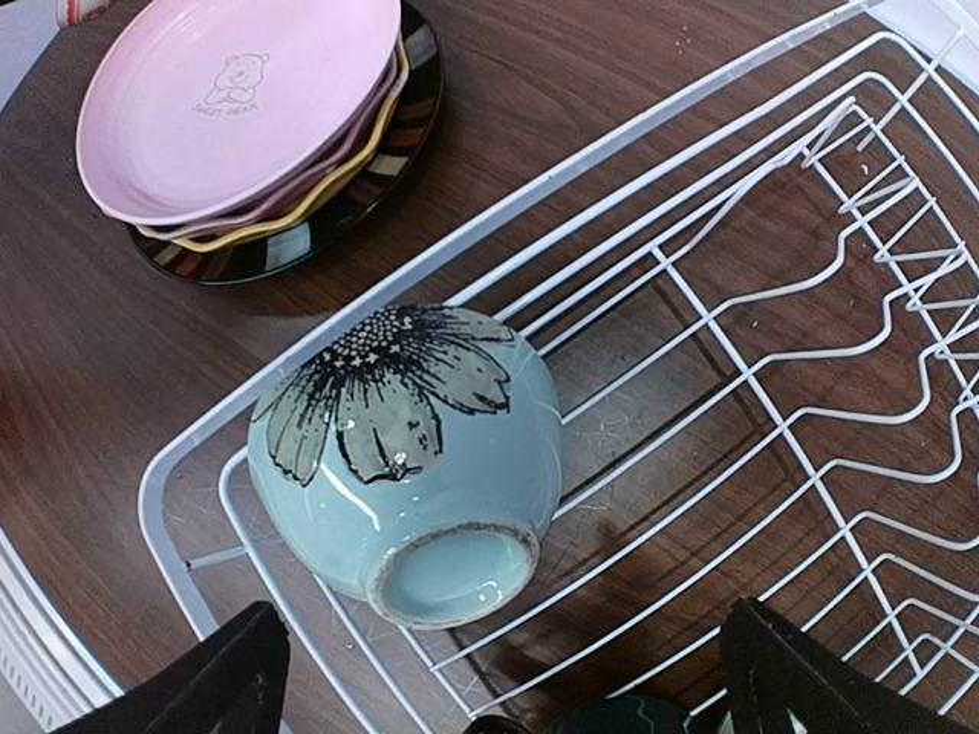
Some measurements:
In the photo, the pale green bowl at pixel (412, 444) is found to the left of the gripper.
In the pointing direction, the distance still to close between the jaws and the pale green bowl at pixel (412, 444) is 5 cm.
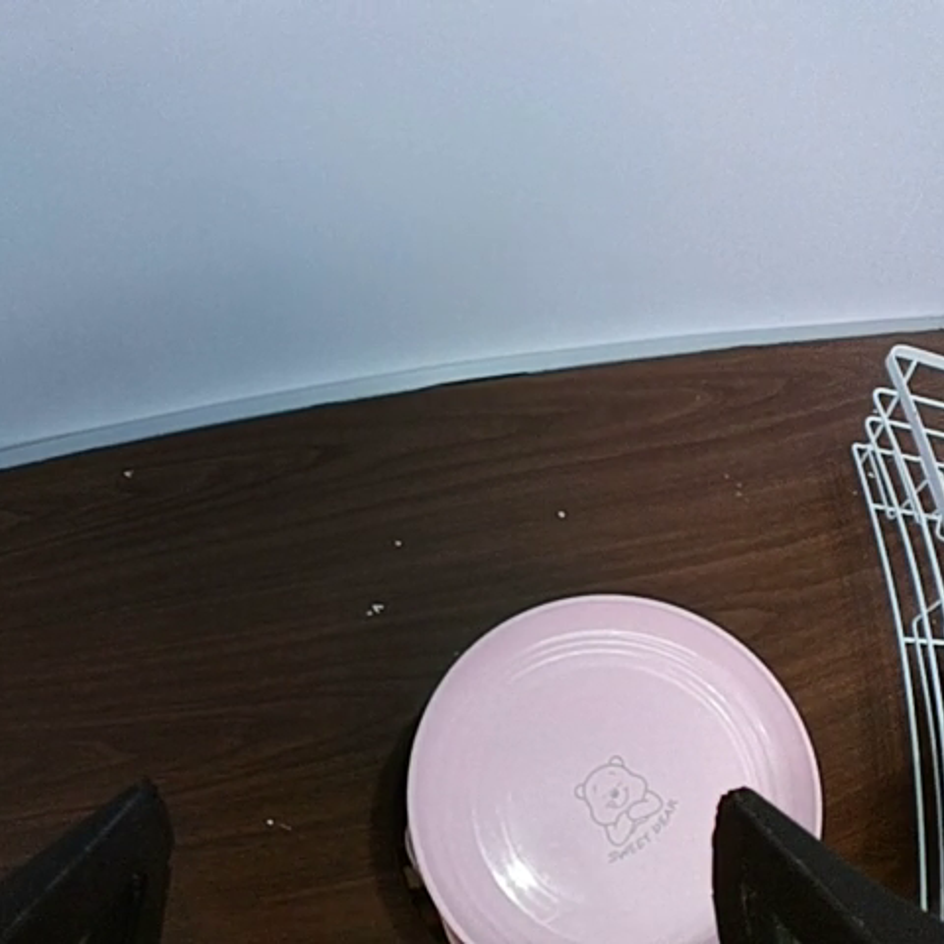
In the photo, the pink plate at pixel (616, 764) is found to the right of the gripper.
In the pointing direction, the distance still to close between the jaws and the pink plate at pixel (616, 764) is 15 cm.
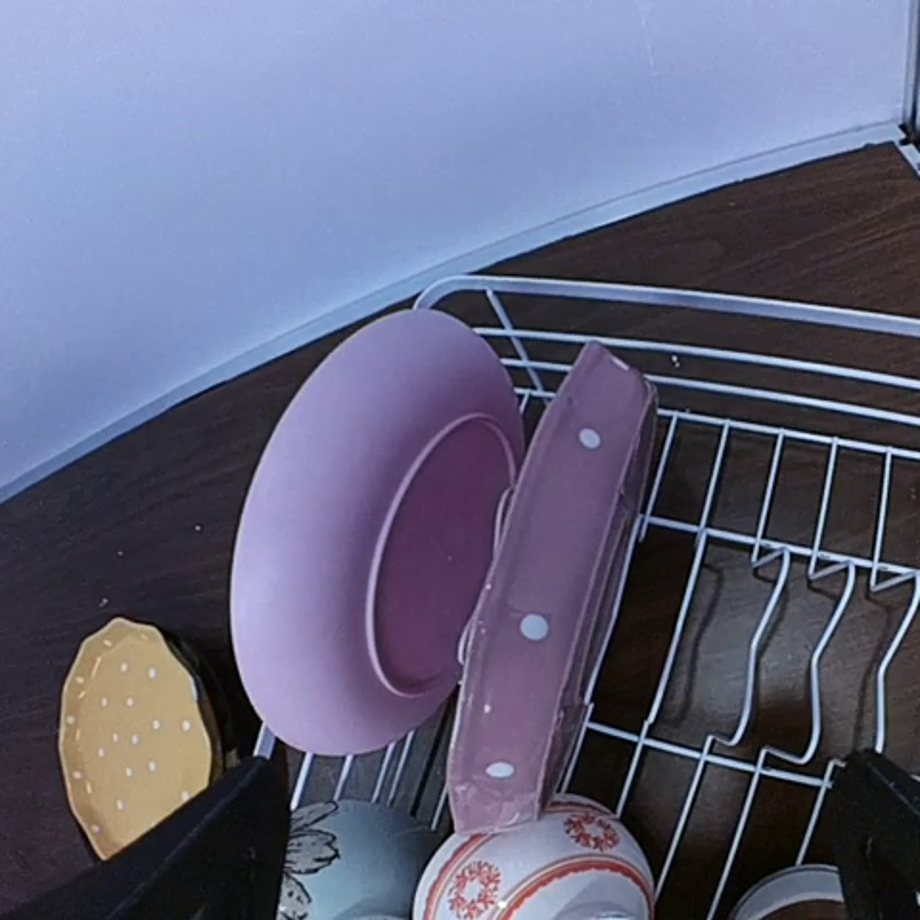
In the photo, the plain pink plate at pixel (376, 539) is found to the left of the gripper.
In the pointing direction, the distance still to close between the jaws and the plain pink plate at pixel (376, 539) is 12 cm.
